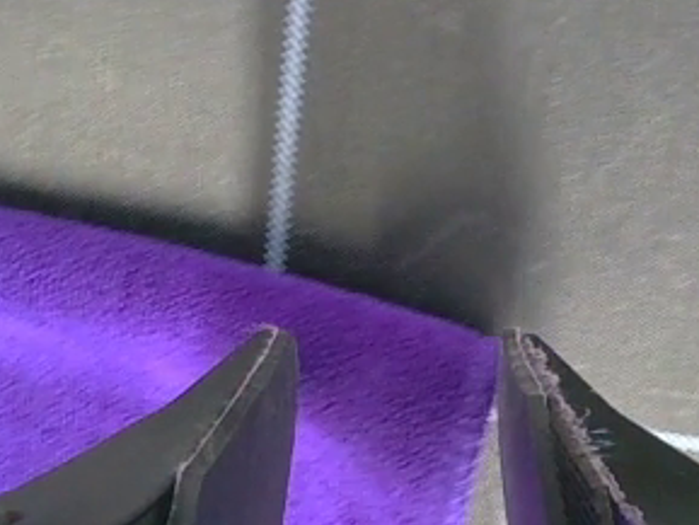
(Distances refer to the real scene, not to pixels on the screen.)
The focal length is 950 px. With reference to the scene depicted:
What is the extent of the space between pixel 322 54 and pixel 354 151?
1.8 cm

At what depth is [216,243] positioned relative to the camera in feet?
0.58

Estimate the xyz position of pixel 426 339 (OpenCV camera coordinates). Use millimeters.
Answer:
(13, 13, 160)

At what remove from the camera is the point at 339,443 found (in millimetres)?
165

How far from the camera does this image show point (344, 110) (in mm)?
164

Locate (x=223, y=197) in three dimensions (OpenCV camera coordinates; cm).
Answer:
(-2.2, -1.2, 17.2)

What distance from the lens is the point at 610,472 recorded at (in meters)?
0.09

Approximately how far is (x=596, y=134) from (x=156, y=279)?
0.08m

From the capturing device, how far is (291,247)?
17.4 cm

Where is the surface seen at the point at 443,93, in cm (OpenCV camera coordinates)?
(1.6, -2.9, 16.0)

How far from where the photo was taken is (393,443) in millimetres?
163

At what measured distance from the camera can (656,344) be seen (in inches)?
6.68

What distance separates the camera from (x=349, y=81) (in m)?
0.16

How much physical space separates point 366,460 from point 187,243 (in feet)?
0.17

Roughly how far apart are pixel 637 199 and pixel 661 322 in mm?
24

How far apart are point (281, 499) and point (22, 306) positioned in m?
0.06

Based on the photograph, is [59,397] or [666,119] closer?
[666,119]

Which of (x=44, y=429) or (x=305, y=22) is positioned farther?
(x=44, y=429)

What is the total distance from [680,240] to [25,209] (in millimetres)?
119

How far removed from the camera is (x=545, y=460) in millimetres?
103
